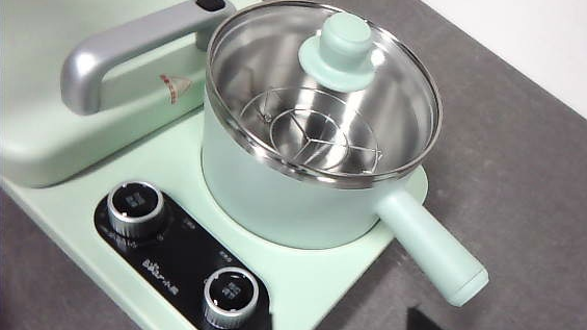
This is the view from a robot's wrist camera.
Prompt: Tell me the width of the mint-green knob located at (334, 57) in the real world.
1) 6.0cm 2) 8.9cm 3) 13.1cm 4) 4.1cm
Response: 4)

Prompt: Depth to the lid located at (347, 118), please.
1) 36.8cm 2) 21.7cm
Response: 1)

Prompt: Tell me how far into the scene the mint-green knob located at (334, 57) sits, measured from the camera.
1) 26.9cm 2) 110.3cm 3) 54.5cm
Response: 1)

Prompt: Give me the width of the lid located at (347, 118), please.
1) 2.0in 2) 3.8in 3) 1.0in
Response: 2)

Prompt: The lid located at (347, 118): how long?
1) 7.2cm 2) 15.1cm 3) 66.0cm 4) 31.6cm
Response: 2)

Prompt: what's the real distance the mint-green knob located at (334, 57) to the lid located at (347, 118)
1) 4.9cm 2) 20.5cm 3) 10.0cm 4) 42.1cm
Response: 3)

